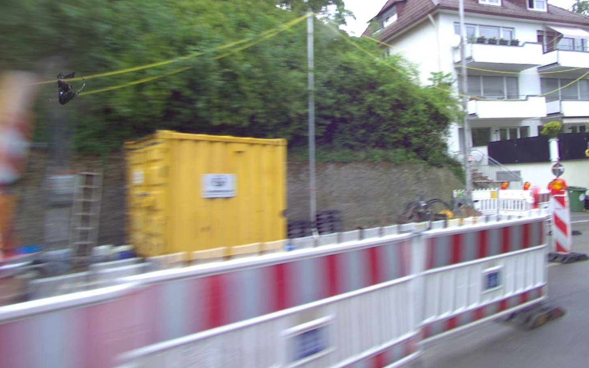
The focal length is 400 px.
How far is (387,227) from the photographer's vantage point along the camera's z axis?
41.7 feet

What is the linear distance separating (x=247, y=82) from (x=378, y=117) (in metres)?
5.10

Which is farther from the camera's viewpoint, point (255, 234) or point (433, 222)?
point (433, 222)

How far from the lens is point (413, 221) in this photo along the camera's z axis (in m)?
11.8

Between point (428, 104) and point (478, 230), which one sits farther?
point (428, 104)

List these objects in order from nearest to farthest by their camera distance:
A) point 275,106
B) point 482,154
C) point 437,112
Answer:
point 275,106 < point 437,112 < point 482,154

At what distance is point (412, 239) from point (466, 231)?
3.44 metres

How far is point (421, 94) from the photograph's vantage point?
13.9 metres

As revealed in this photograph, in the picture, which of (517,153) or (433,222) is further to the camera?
(517,153)

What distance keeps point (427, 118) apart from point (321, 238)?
21.2 ft

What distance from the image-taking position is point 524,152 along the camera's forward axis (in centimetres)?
1830

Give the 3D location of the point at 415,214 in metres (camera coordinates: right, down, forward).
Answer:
(3.67, 0.88, 12.10)

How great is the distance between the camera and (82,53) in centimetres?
363

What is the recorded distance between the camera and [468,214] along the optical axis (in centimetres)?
1249

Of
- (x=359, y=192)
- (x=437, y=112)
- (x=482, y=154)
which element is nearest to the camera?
(x=359, y=192)

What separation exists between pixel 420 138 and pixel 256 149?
806cm

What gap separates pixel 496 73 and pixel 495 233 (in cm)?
1474

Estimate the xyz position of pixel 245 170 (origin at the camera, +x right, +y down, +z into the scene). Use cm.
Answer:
(-91, -24, 756)

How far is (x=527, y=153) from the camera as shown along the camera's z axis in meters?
18.1

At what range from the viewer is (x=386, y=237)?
10076mm

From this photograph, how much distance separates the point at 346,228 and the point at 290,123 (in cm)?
320

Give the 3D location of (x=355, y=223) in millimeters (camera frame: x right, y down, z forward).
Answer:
(1848, 1140, 12159)

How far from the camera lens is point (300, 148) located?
467 inches
